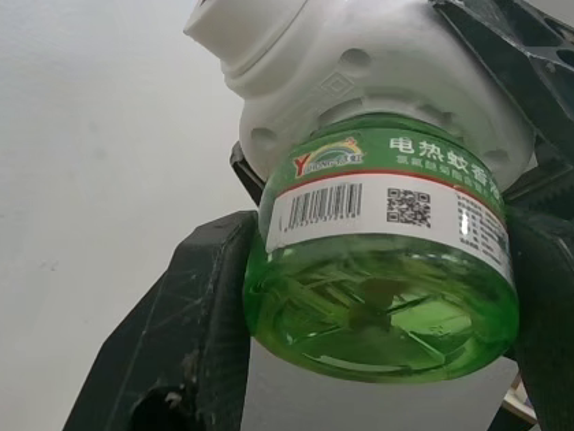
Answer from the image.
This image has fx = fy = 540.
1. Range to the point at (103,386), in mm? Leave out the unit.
64
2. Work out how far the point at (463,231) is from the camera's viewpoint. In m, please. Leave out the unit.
0.072
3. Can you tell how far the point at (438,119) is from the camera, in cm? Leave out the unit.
9.4
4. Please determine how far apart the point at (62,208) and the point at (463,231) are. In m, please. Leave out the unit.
0.223
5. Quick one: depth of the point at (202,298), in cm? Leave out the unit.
7.0
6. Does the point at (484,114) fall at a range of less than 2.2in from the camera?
no
